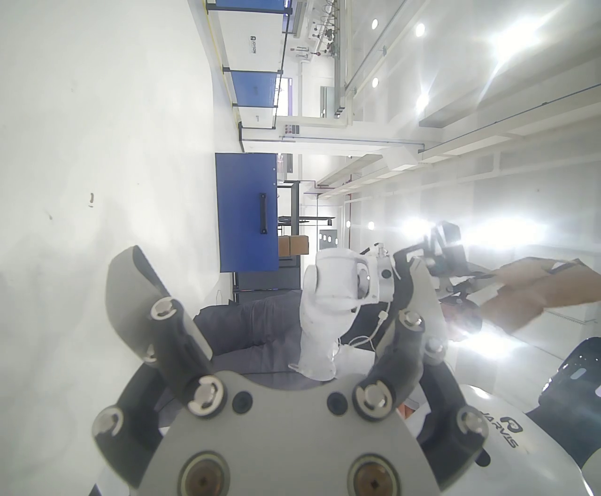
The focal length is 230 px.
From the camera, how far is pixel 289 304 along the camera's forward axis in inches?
39.47

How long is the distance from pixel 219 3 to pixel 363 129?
4171 mm

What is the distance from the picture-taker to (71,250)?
0.148m

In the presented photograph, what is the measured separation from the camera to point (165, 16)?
297mm

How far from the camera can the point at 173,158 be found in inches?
13.49

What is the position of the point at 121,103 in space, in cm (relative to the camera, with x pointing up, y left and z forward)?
(14.2, 16.8, 20.9)

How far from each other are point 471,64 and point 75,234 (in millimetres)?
5913

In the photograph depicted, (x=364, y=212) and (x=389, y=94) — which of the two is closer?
(x=389, y=94)

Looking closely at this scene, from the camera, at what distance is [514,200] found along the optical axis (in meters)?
3.994

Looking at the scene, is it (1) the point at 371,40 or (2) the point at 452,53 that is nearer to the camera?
(2) the point at 452,53

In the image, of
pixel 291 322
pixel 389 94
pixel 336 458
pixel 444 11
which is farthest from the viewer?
pixel 389 94

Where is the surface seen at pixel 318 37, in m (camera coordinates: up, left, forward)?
(5.543, -0.688, 5.646)

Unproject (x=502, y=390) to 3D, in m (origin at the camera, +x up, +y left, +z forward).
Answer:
(-2.743, -4.036, 3.962)

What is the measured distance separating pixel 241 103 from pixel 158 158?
5.497 m

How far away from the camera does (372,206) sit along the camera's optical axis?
7244 mm

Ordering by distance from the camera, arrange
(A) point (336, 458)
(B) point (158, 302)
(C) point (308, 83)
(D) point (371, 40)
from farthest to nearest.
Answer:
(C) point (308, 83) → (D) point (371, 40) → (B) point (158, 302) → (A) point (336, 458)

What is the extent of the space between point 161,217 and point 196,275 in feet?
0.592

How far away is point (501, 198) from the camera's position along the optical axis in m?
4.186

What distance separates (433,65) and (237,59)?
3875 mm

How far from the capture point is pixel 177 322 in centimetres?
7.7

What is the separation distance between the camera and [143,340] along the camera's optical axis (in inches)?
3.02

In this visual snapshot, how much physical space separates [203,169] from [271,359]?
26.70 inches

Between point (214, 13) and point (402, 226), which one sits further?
point (402, 226)
